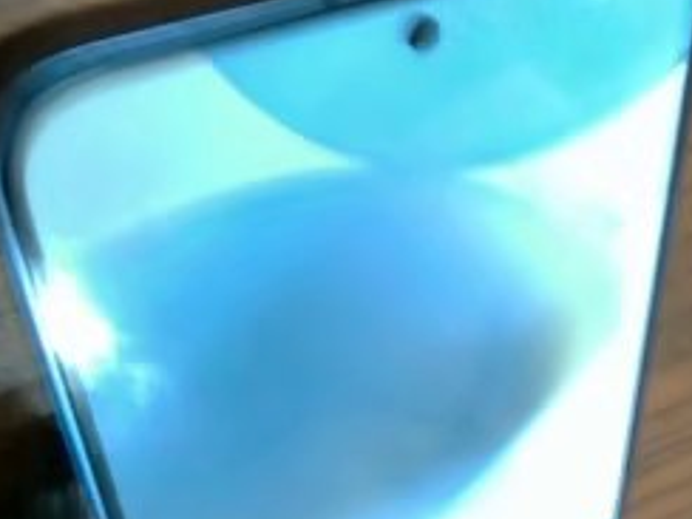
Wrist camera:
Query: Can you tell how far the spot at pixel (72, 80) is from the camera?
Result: 0.072 metres
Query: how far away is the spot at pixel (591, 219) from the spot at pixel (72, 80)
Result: 0.062 metres
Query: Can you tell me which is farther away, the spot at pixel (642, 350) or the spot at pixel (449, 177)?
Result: The spot at pixel (642, 350)
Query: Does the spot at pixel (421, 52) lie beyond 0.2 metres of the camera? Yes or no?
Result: No
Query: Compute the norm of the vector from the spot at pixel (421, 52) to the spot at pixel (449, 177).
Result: 0.015 metres
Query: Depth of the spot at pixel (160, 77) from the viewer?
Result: 0.074 metres
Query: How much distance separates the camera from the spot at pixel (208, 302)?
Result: 0.088 metres
